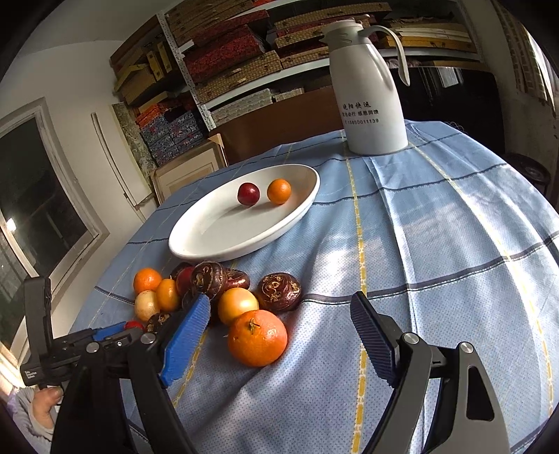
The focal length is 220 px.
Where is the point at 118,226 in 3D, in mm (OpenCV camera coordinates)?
(-1101, -81, 1157)

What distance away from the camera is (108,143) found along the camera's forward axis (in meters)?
1.034

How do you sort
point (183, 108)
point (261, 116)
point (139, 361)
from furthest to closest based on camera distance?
point (183, 108) > point (261, 116) > point (139, 361)

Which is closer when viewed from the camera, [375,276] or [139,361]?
[139,361]

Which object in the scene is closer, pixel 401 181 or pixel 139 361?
pixel 139 361

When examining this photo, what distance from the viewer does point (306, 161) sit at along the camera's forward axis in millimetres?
476

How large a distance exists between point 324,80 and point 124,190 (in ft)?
4.885

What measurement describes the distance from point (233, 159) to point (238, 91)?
1.419 feet

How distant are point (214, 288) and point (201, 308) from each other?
81mm

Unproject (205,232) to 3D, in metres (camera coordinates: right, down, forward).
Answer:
(-0.130, -0.009, 0.356)

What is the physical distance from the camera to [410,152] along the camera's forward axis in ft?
1.142

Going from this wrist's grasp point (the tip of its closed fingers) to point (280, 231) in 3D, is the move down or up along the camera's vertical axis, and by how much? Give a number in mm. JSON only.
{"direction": "up", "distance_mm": 44}

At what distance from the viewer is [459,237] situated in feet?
0.542

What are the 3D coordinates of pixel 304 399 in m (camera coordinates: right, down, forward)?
(0.016, 0.111, 0.117)

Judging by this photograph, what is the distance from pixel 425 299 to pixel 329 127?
3.801 ft

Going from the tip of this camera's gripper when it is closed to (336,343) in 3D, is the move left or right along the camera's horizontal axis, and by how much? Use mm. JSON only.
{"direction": "right", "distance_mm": 41}

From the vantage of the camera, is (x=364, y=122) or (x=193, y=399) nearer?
(x=193, y=399)

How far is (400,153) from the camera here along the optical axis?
1.182 feet

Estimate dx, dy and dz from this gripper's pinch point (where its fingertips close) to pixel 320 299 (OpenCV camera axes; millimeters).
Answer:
(33, 16, 50)

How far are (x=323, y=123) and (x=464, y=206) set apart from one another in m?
1.065

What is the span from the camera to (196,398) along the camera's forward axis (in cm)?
13.6

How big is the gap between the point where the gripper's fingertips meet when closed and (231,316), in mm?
68

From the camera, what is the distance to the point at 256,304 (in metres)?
0.182

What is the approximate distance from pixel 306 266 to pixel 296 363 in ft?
0.343

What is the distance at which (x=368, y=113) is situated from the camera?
33.5 centimetres

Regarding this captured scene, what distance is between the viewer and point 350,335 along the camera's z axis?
0.146m

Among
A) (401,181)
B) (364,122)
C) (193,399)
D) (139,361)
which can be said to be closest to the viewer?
(139,361)
